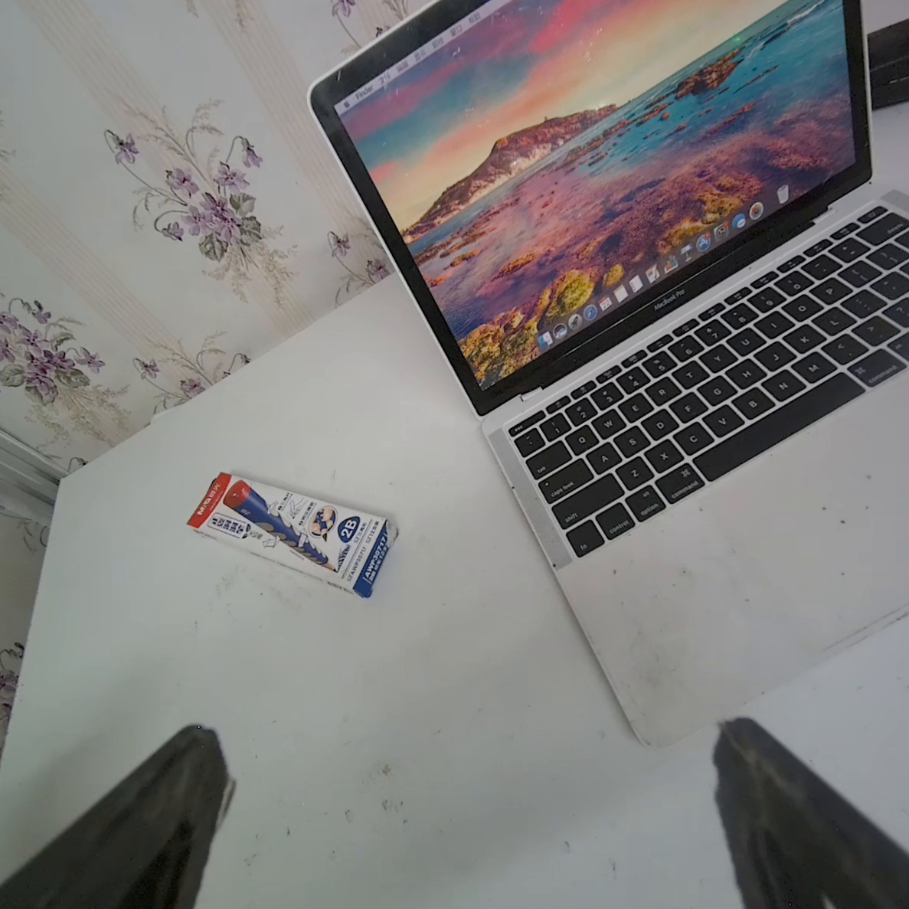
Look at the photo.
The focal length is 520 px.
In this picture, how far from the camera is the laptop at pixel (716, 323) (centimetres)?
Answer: 33.3 cm
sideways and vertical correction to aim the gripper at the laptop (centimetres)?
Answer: 15.9 cm right; 0.7 cm up
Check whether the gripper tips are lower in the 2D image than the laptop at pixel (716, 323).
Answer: yes
